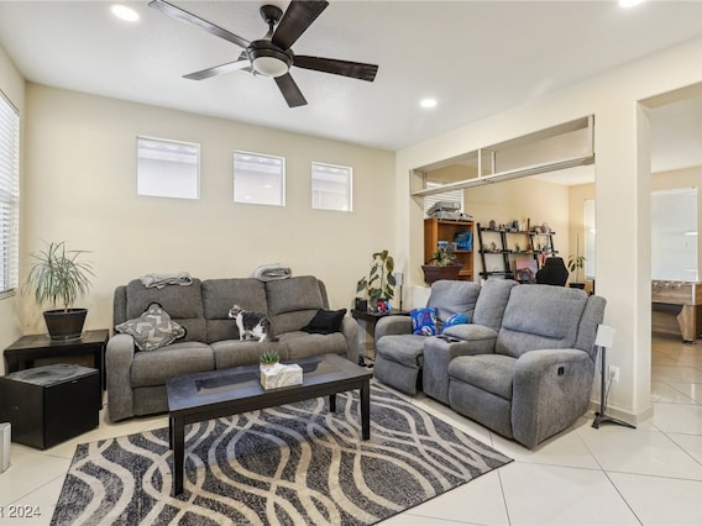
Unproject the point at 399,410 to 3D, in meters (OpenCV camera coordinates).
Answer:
(0.41, 1.22, 3.10)

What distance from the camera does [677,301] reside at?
540 centimetres

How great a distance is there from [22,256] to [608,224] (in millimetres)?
4960

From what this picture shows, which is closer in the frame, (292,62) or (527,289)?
(292,62)

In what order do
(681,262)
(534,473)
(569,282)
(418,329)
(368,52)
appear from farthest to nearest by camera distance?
(569,282) → (681,262) → (418,329) → (368,52) → (534,473)

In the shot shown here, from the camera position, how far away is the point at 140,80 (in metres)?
3.34

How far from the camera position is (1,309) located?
294 cm

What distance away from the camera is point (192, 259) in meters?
4.11

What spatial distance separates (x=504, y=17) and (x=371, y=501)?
297 cm

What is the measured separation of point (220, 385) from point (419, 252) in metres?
3.45

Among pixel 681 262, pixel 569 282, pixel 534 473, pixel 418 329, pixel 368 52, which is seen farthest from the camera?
pixel 569 282

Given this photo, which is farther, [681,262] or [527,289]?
[681,262]

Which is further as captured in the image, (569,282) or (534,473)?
(569,282)

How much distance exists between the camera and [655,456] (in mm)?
2349

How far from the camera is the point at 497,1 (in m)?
2.21

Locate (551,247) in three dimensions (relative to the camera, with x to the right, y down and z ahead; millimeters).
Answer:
(3907, -300, 7155)

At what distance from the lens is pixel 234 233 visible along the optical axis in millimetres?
4327

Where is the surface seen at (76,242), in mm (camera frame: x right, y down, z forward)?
(-2559, -190, 3621)

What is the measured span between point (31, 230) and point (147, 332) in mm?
1417

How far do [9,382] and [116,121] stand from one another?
8.02 ft

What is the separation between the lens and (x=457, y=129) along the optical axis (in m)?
4.41

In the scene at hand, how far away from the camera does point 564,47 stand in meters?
2.68

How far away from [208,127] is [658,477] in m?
4.78
